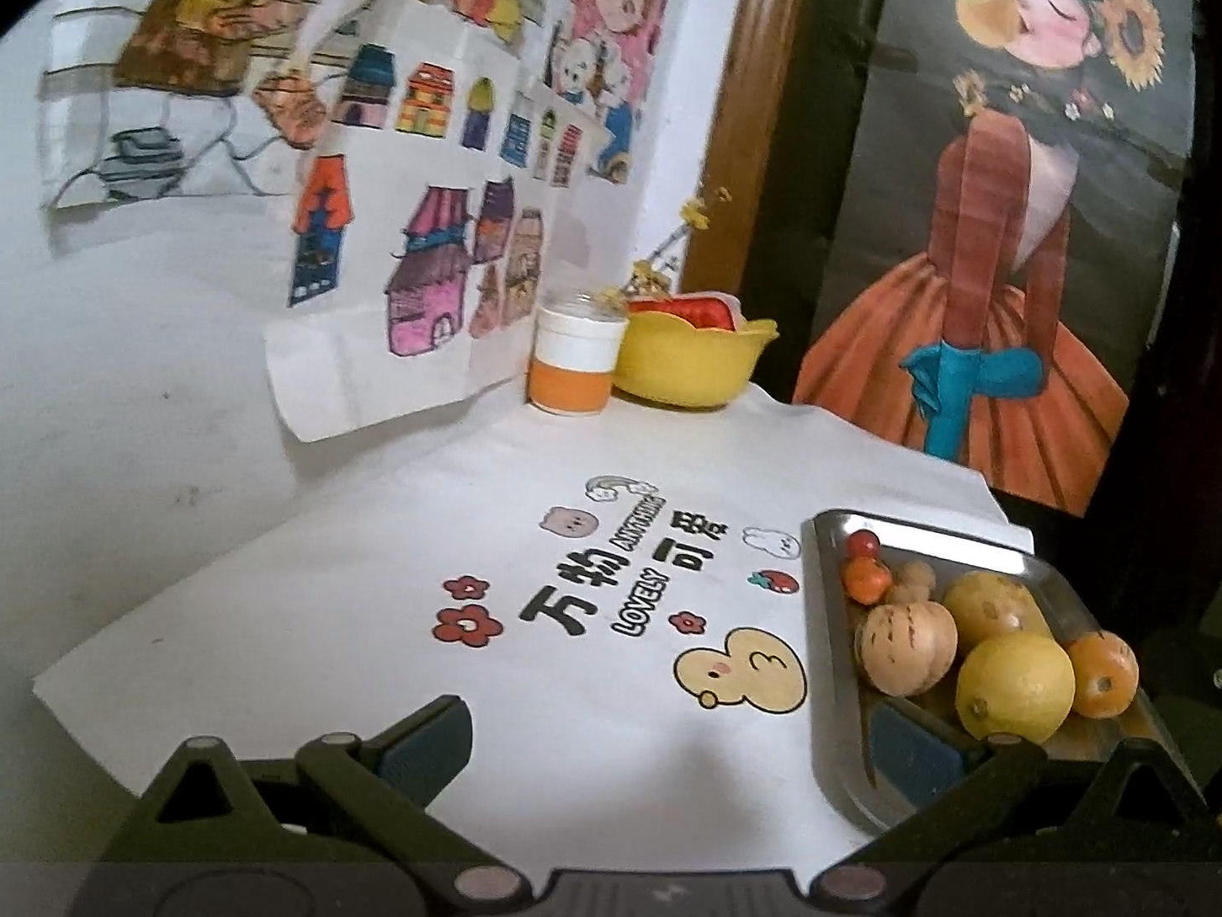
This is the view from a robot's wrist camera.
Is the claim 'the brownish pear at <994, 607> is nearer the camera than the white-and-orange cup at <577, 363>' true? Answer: yes
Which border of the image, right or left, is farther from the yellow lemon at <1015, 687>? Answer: left
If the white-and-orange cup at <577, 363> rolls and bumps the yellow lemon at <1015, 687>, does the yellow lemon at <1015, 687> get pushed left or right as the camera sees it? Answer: right
